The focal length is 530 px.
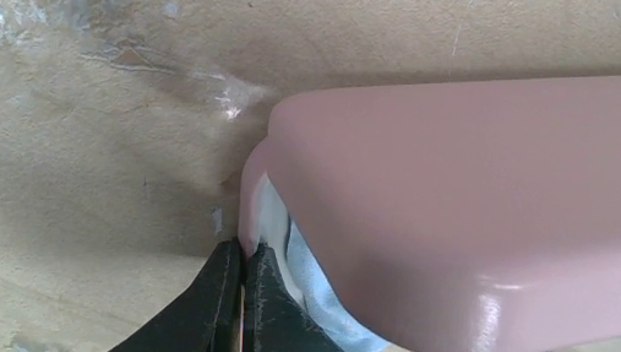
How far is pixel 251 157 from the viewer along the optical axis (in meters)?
0.132

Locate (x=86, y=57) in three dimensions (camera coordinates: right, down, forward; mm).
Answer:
(-49, -26, 110)

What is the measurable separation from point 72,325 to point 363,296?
0.112 m

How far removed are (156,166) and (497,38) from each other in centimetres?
9.5

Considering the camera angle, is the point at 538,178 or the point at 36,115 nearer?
the point at 538,178

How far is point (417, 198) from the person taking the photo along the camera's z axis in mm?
76

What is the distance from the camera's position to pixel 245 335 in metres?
0.087

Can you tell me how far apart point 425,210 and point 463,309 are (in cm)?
1.5

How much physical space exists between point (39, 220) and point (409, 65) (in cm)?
10.2

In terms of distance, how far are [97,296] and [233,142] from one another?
0.196ft

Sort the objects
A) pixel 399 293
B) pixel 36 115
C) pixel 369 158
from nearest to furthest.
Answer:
pixel 399 293 < pixel 369 158 < pixel 36 115

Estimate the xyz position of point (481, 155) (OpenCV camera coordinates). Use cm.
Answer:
(2.9, -0.4, 9.2)

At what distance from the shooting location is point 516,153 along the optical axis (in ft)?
0.303

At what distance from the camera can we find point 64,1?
0.103m

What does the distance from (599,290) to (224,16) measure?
3.46 inches

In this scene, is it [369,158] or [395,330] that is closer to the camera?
[395,330]

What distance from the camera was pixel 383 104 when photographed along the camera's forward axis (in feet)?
0.374

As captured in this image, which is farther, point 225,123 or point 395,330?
point 225,123

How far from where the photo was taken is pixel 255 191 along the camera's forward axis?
0.429ft

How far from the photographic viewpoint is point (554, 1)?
0.141 meters

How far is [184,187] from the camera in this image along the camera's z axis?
0.443 feet

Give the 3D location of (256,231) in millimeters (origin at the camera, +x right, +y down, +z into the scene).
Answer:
(-14, 14, 134)

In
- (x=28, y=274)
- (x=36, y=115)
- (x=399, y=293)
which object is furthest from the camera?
(x=28, y=274)
